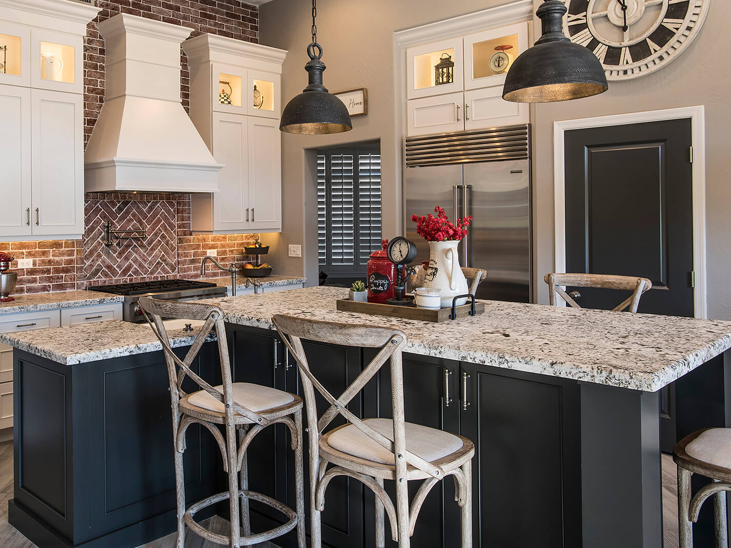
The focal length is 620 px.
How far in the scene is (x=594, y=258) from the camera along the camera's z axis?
4.03m

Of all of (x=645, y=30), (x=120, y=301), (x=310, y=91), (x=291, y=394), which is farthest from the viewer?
(x=120, y=301)

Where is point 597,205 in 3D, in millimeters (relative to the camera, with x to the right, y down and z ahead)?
(1503, -445, 4012)

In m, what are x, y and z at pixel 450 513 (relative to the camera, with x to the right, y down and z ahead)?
(0.29, 0.83, 2.13)

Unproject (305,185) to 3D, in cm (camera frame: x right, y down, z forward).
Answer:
(-56, -83, 580)

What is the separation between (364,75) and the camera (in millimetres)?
5246

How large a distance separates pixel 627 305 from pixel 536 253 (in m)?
1.47

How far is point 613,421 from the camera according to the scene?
1.57 meters

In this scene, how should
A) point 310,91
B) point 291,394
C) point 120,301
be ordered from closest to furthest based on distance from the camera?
point 291,394 < point 310,91 < point 120,301

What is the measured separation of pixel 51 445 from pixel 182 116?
128 inches

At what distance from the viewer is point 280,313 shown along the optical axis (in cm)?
258

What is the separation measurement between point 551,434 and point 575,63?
1.32m

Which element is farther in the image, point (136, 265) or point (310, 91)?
point (136, 265)

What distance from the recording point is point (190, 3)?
5652 mm

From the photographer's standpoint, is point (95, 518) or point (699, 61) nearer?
point (95, 518)

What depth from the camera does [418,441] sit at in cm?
181

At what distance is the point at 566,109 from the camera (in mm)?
4093

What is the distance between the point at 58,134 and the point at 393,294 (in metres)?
3.13

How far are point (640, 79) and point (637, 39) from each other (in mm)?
241

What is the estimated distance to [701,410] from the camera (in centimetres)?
218

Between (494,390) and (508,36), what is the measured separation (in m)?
3.26

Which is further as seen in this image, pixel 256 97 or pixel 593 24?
pixel 256 97

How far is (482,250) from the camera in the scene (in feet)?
15.0
